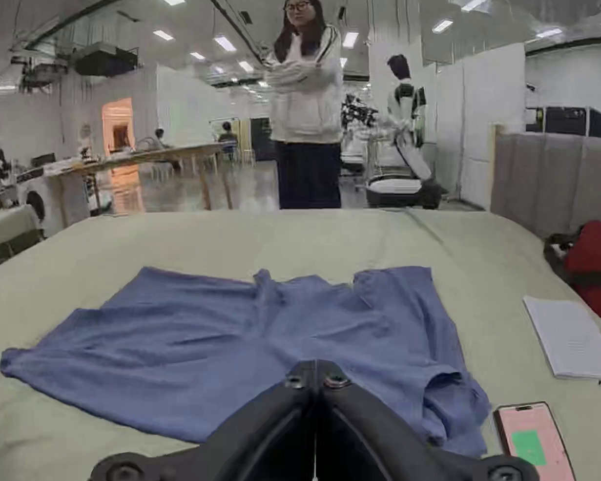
Question: Along the viewing direction, how far away is the spot at pixel (340, 89), in cm?
Answer: 128

Question: Along the viewing direction, how far away is the spot at pixel (105, 103), in cm?
Answer: 571

Question: Along the viewing direction, how far away is the spot at pixel (169, 192), in cm?
Answer: 481

Question: Along the viewing direction, how far away is the spot at pixel (184, 242), in cm?
Answer: 80

Question: Along the viewing direction, how far away is the spot at pixel (138, 71), in cm?
Answer: 550

Question: Along the viewing direction, how far away is the spot at pixel (495, 356), in cm?
Answer: 31

